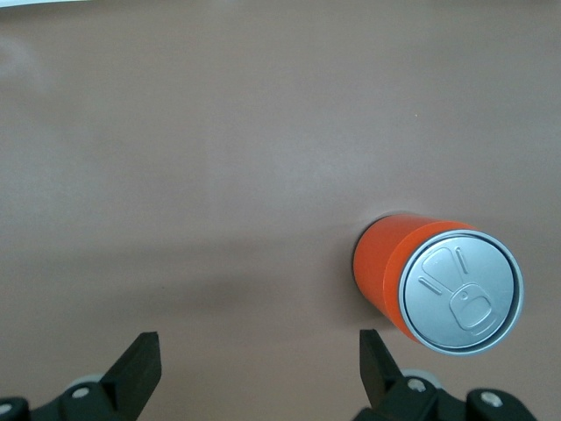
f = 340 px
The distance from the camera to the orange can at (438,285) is 0.428m.
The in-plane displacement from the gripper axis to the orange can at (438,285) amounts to 0.211m to the right and 0.064m down.
